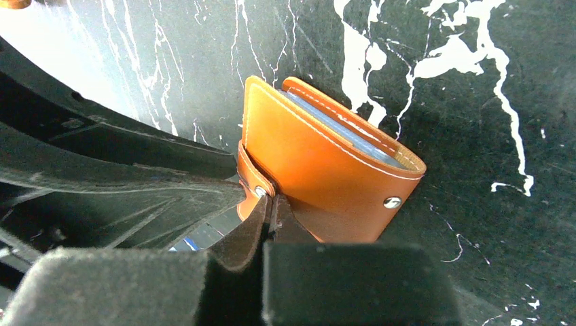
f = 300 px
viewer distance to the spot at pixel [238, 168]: 6 inches
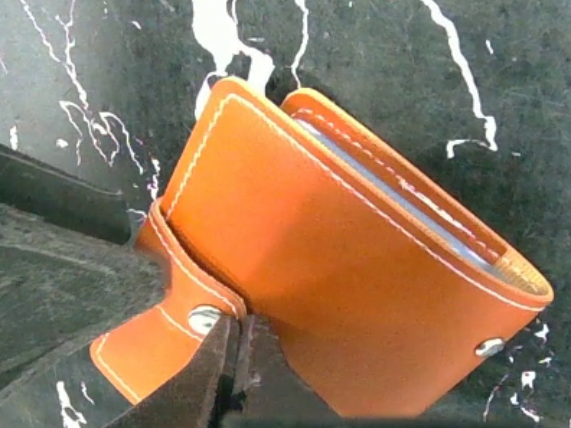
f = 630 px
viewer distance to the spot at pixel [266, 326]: 5 inches
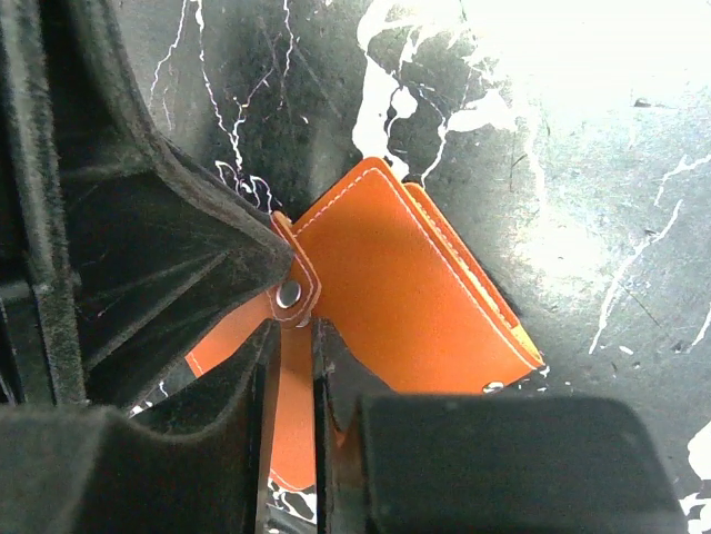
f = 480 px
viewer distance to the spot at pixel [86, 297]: 4 inches
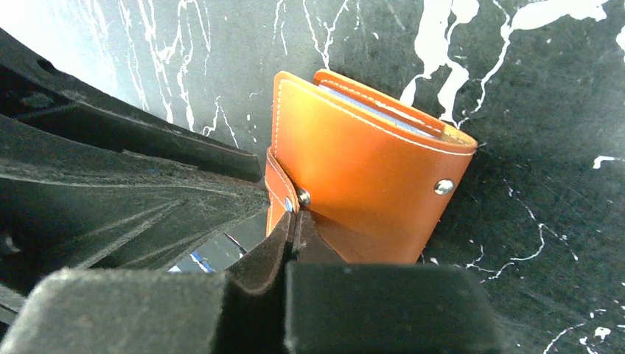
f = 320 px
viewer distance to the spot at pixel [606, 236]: 4 inches
